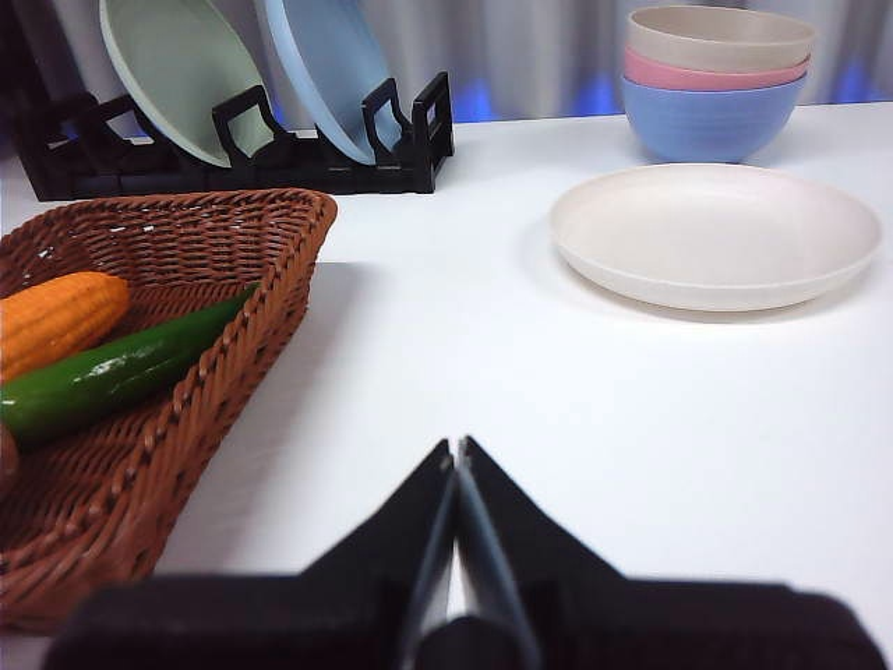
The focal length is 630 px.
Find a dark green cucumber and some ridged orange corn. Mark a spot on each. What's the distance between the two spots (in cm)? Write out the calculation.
Dark green cucumber: pixel (119, 369), depth ≈ 29.4 cm
Ridged orange corn: pixel (56, 321), depth ≈ 31.6 cm
Difference in the image plane ≈ 4.9 cm
Depth difference = 31.6 − 29.4 = 2.2 cm
Total distance = √(difference in the image plane² + depth difference²) = √(4.9² + 2.2²) = 5.4 cm
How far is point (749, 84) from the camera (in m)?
0.482
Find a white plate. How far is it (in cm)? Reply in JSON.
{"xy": [715, 235], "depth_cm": 44.1}
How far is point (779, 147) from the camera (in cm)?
59.2
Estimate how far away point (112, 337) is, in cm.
36.4
